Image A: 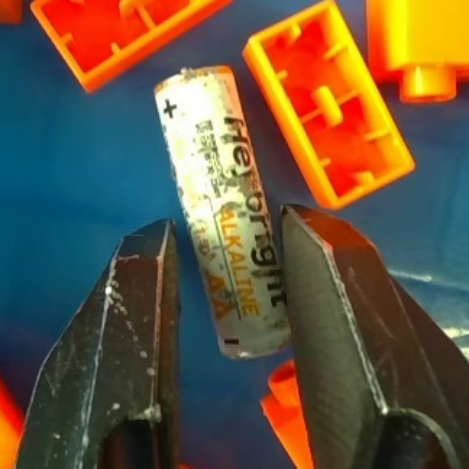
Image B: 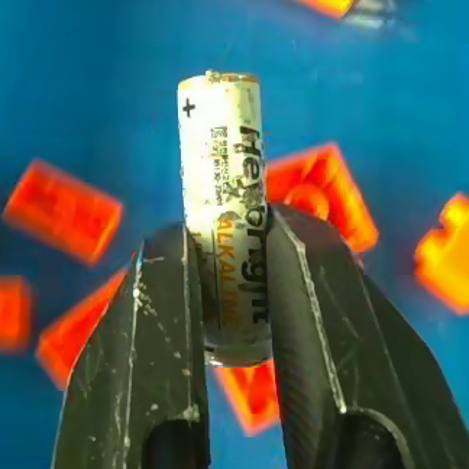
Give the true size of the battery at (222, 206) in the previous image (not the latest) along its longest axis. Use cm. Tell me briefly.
Around 5.0 centimetres long.
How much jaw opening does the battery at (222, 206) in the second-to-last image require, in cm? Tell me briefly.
Close to 1.4 centimetres.
